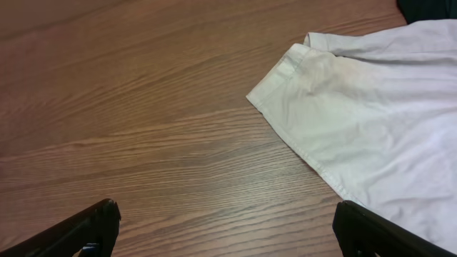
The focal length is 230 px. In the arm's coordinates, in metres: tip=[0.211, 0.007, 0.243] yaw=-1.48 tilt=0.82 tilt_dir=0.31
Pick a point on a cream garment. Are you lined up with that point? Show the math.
Cream garment: at (358, 106)
Spot straight below the gripper: (267, 215)
Offset right in the image: about 0.141 m
Offset up in the image: about 0.152 m
Image right, in the arm's axes = (cos(yaw), sin(yaw)) = (cos(-1.48), sin(-1.48)) = (0.091, -0.996)
Image up, in the arm's axes = (-sin(yaw), cos(yaw)) = (0.996, 0.091)
Move = offset right * image right + offset up * image up = 0.141 * (0.091, -0.996) + 0.152 * (0.996, 0.091) = (0.164, -0.127) m
Goal = tip + move = (0.211, 0.007) + (0.164, -0.127) = (0.375, -0.120) m
Length of the move = sqrt(0.164^2 + (-0.127)^2) = 0.207 m
Lined up (within 0.02 m)? 0.207 >= 0.02, so no
